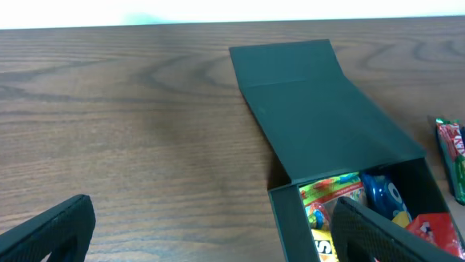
Question: Please estimate the fingertips' distance from the red packet at (x=431, y=226). I need it in cm. Digits only.
Answer: 35.0

